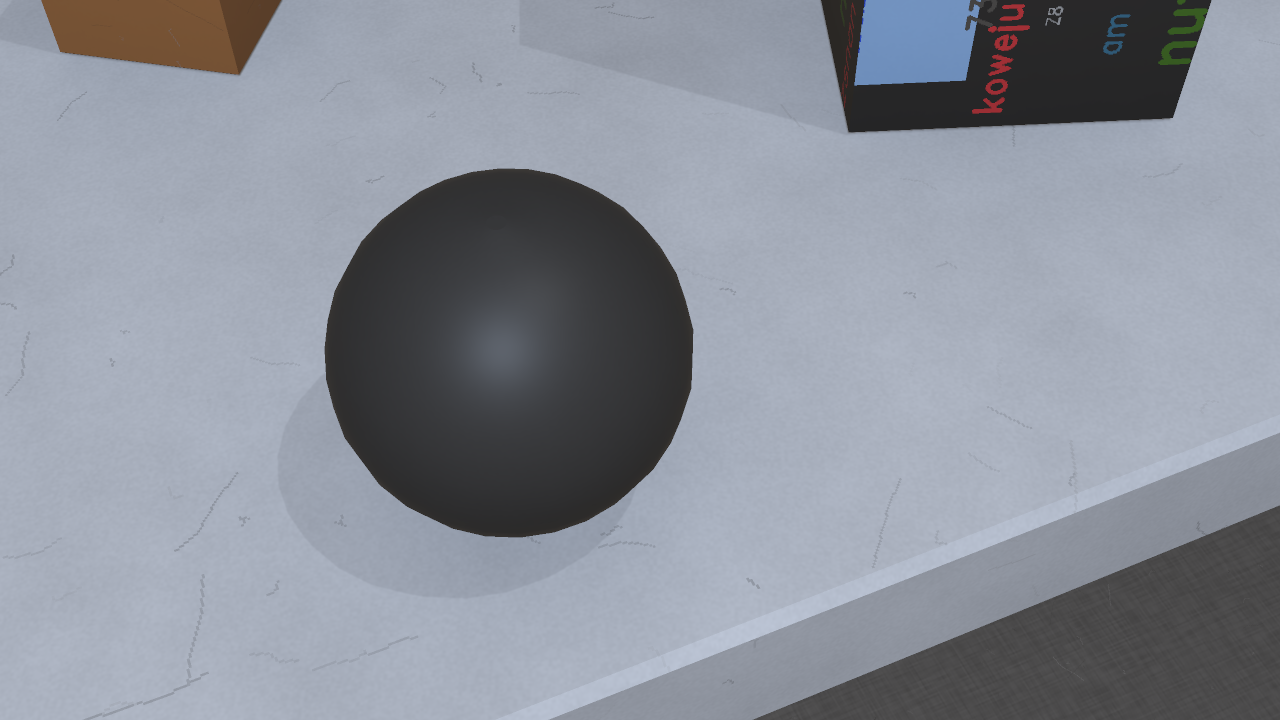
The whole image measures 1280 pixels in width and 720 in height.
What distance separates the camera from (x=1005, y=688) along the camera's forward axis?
1249 millimetres

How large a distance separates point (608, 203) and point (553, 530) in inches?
1.84

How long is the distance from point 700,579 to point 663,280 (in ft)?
0.15

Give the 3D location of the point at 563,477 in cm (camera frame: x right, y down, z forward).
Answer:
(-1.0, 1.6, 20.7)

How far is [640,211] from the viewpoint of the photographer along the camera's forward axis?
28.2cm

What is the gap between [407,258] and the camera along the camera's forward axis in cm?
20.6

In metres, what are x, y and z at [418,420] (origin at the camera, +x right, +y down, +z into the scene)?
(-0.029, 0.008, 0.203)

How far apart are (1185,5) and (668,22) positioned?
100 millimetres

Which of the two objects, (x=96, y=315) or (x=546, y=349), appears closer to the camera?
(x=546, y=349)

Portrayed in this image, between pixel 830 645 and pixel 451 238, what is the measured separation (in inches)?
3.46

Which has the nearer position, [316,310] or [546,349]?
[546,349]

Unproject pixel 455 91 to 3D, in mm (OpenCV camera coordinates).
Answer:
(-36, -52, 304)

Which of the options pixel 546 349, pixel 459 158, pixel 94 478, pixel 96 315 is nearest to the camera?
pixel 546 349

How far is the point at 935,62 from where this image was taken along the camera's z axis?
0.28 m

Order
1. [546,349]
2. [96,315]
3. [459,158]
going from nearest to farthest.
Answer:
[546,349]
[96,315]
[459,158]

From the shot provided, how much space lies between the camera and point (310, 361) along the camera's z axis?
0.26 m

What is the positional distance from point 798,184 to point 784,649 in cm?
9.2

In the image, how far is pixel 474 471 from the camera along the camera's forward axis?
0.672ft

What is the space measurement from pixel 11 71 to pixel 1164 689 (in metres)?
1.13

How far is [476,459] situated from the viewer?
204 millimetres

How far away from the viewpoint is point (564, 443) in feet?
0.67

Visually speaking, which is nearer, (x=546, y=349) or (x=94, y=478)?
(x=546, y=349)

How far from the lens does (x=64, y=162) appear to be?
0.29 metres
